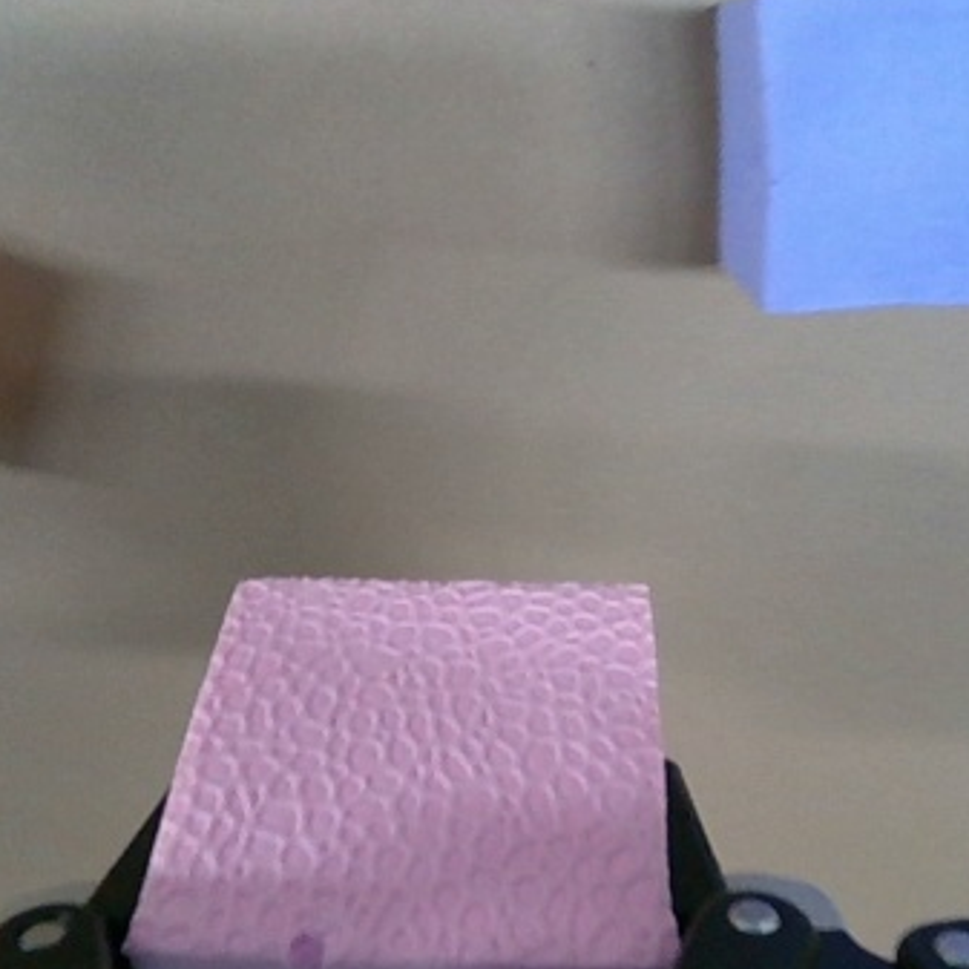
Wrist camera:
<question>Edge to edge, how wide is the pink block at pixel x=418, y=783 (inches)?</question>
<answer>2.2 in</answer>
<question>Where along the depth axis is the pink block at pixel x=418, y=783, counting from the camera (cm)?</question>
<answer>12.7 cm</answer>
